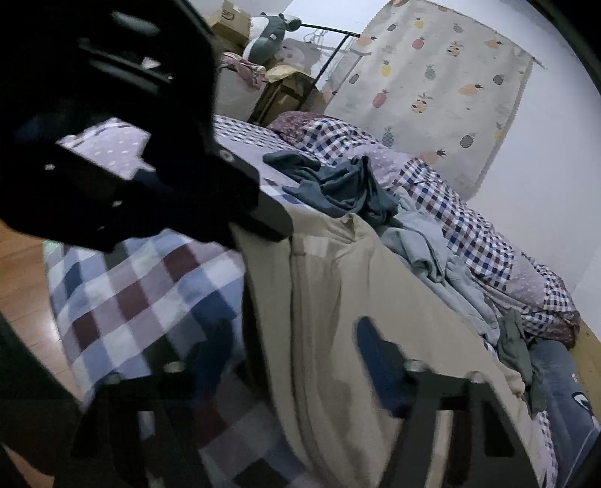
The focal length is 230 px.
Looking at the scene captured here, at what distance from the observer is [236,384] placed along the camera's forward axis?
0.114 meters

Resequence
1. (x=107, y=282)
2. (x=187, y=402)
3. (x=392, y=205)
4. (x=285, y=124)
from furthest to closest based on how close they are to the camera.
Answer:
1. (x=285, y=124)
2. (x=392, y=205)
3. (x=107, y=282)
4. (x=187, y=402)

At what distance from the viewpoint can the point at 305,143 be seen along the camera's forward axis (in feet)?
2.954

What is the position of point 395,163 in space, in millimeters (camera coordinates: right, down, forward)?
(392, -382, 799)

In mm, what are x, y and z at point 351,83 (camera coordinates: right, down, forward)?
(367, -1180, 1178)

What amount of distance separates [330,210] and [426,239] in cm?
22.0

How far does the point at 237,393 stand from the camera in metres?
0.111

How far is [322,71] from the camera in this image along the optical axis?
3.735 feet

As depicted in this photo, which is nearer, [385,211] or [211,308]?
[211,308]

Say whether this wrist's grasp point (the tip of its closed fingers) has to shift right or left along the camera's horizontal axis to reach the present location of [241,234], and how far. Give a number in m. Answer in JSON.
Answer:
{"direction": "left", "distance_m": 0.023}

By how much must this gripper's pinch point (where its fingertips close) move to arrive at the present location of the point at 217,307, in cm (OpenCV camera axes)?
(-5.4, -0.5, 1.8)

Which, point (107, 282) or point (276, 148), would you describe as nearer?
point (107, 282)

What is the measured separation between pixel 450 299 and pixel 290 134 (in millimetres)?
862

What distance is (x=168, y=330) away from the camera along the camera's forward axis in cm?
12.8

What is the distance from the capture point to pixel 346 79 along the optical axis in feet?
3.884

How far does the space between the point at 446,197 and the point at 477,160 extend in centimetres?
55.5

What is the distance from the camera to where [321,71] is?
114.3cm

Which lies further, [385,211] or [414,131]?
[414,131]

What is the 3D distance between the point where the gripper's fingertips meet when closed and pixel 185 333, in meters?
0.073

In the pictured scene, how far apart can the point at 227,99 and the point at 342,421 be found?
53.40 inches

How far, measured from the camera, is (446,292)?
0.371 m

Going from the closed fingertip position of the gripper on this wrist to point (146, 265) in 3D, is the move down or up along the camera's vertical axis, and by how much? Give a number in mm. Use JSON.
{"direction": "up", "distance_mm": 33}

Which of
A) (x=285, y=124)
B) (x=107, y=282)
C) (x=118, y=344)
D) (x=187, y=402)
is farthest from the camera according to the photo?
(x=285, y=124)

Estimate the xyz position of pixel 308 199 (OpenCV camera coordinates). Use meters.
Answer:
(0.018, -0.095, 0.355)

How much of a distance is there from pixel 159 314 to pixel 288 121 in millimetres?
1023

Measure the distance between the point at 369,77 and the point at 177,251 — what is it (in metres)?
1.623

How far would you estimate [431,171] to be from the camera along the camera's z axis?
0.895 metres
